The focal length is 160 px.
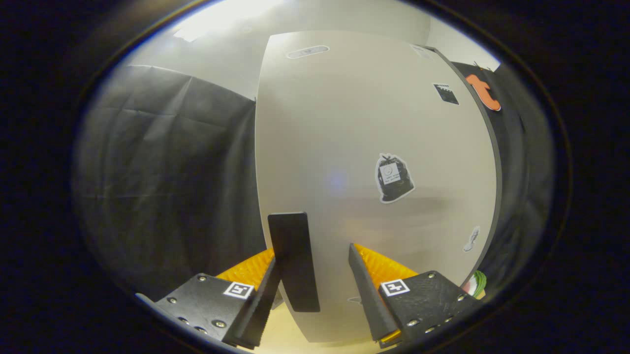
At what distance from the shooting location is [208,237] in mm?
559

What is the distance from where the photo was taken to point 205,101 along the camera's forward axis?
0.568m

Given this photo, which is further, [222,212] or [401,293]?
[222,212]

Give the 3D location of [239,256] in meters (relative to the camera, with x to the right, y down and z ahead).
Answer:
(-0.410, 0.437, 0.683)

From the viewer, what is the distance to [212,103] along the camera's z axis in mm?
603

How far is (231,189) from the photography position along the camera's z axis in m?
0.717

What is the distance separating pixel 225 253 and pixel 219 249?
40 millimetres

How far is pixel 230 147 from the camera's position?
28.54 inches

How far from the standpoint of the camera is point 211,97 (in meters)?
0.592

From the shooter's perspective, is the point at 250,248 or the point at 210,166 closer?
the point at 210,166

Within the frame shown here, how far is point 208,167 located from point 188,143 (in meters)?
0.165

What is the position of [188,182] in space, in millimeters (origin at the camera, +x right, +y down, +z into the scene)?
(-543, -6, 512)

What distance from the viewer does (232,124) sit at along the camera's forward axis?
0.734m

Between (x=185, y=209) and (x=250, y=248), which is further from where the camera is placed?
(x=250, y=248)

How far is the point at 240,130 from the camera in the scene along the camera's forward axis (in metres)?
0.790

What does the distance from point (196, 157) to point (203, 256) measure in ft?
1.664

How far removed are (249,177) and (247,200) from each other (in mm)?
143
